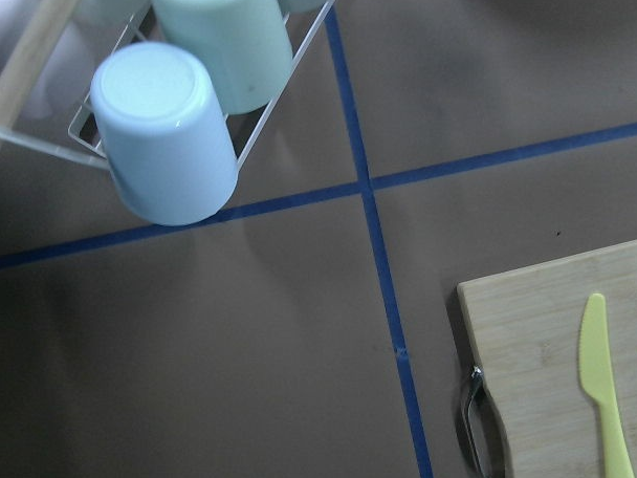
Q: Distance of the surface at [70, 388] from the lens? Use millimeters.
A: 392 mm
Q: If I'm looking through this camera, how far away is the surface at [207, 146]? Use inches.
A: 10.2 in
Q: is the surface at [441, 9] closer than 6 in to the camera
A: no
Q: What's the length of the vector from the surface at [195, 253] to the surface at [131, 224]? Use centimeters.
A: 5.7 cm
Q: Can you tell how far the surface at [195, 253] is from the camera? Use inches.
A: 15.4 in
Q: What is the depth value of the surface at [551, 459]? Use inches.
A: 14.3 in
